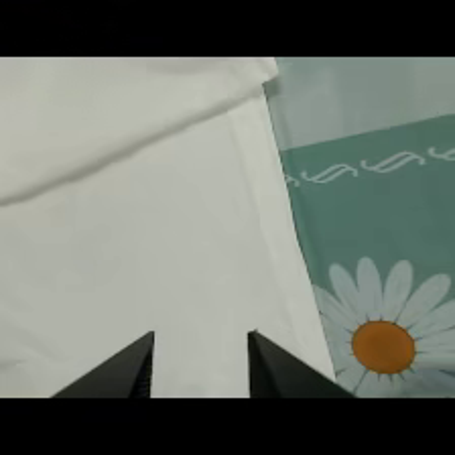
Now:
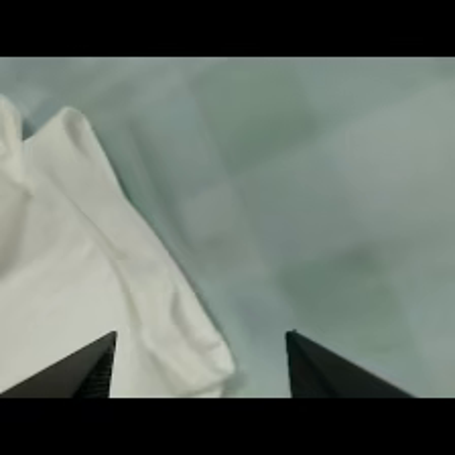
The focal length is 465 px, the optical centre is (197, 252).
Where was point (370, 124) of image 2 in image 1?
out of view
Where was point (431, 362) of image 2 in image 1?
out of view
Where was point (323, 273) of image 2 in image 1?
out of view
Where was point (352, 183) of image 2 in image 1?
out of view
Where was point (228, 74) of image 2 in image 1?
out of view
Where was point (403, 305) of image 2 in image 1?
out of view
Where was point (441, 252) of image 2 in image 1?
out of view
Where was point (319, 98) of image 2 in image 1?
out of view
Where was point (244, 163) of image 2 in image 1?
out of view
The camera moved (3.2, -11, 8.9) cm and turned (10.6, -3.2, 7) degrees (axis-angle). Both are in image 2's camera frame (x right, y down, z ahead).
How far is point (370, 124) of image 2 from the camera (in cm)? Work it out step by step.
Same point in image 1: out of view, so can't triangulate
Estimated depth ~ 16.4 cm
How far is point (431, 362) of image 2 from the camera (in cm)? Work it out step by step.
Same point in image 1: out of view, so can't triangulate
Estimated depth ~ 17.2 cm
